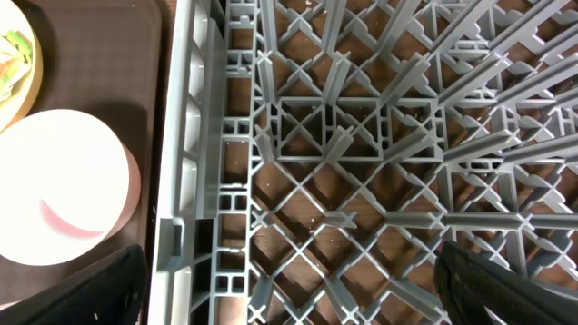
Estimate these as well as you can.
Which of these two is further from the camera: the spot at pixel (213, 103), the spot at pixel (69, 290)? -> the spot at pixel (213, 103)
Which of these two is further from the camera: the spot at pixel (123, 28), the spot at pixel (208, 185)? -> the spot at pixel (123, 28)
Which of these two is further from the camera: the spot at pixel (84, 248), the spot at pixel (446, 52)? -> the spot at pixel (446, 52)
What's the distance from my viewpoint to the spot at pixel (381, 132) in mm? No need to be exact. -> approximately 272mm
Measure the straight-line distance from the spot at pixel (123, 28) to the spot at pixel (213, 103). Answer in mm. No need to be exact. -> approximately 150mm
